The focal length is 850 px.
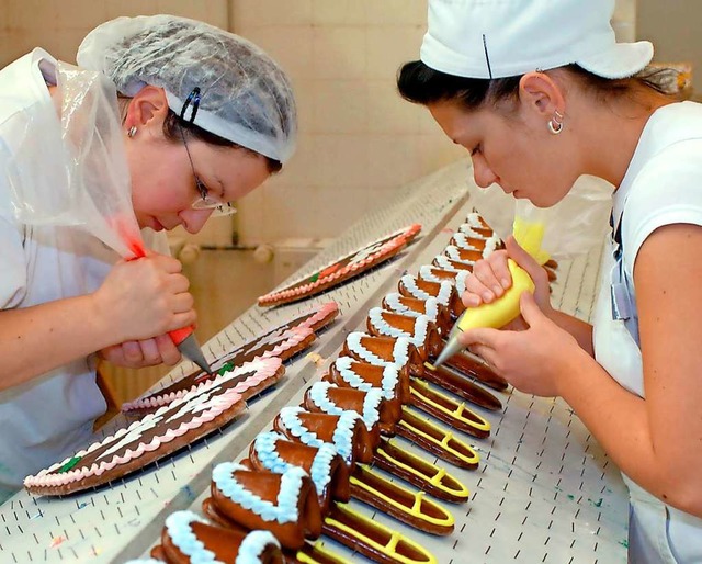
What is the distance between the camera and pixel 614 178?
1.03 meters

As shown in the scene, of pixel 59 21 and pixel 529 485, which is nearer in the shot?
pixel 529 485

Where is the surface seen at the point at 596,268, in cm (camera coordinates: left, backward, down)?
(-55, -189, -3)

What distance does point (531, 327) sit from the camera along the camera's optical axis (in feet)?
3.39

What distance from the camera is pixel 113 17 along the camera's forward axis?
292cm

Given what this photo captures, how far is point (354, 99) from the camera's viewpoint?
2.95m

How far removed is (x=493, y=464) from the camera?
110 cm

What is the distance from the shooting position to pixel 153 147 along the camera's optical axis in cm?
126

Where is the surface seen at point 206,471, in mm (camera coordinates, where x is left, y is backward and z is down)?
(157, -919, 206)

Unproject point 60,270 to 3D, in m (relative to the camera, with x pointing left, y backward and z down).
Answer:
(0.48, -1.39, -0.02)

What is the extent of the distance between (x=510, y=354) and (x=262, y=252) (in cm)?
204

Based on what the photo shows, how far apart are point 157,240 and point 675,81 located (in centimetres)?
100

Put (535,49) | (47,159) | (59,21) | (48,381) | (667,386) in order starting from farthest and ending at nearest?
(59,21)
(48,381)
(47,159)
(535,49)
(667,386)

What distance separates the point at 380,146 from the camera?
9.82 ft

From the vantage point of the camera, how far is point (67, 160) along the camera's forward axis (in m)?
1.18

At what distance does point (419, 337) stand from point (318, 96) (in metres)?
1.90

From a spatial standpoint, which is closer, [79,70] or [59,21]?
[79,70]

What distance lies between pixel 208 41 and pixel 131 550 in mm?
817

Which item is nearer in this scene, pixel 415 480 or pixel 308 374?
pixel 415 480

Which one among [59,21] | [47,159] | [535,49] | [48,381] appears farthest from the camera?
[59,21]

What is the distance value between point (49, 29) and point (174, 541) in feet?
8.71

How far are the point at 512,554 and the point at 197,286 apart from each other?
7.75 feet

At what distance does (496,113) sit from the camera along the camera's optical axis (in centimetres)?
100
